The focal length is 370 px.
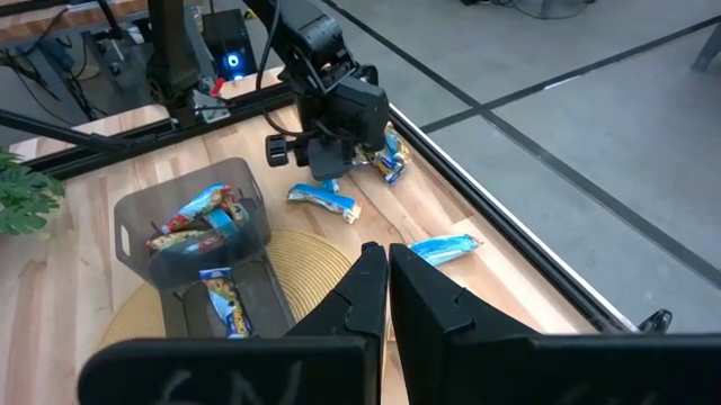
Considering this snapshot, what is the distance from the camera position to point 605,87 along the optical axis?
2.293 meters

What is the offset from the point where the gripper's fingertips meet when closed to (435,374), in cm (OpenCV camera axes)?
(0.4, 1.3, -4.3)

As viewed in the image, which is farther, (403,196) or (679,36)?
(679,36)

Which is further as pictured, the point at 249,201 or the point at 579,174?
the point at 579,174

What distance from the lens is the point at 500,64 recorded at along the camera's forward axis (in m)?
2.542

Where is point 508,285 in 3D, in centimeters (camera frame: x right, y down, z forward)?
(20.1, 11.4, 48.6)

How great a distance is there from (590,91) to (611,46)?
681 millimetres

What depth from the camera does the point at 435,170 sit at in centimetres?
64.6

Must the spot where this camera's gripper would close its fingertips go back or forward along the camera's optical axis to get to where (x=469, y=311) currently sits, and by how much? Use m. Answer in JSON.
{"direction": "back", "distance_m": 0.042}

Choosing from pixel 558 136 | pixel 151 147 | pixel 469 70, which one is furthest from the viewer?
pixel 469 70

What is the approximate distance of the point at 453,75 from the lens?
248.5 centimetres

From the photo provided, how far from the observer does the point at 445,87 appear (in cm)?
239.5

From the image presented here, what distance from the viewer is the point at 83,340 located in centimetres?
47.0

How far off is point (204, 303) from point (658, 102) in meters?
2.679

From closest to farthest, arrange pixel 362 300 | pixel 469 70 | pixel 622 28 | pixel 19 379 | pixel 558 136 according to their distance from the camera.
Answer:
1. pixel 362 300
2. pixel 19 379
3. pixel 558 136
4. pixel 469 70
5. pixel 622 28

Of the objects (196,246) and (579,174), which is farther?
(579,174)

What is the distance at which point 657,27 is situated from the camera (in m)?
2.765

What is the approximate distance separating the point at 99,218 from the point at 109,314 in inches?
7.91

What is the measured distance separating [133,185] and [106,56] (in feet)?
7.487

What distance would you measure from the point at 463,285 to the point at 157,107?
2.487ft

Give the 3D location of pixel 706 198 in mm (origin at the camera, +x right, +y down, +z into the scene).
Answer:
(1576, -3, 1638)

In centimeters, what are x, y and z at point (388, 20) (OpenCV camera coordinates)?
(26.3, -155.4, 317.4)

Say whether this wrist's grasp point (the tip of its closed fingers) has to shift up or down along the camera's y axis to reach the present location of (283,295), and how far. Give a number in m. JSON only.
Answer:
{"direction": "down", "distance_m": 0.111}

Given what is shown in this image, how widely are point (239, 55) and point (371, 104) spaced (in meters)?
1.824

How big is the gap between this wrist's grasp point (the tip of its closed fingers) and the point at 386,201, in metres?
0.496

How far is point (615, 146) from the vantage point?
1909 millimetres

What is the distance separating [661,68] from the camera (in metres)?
2.392
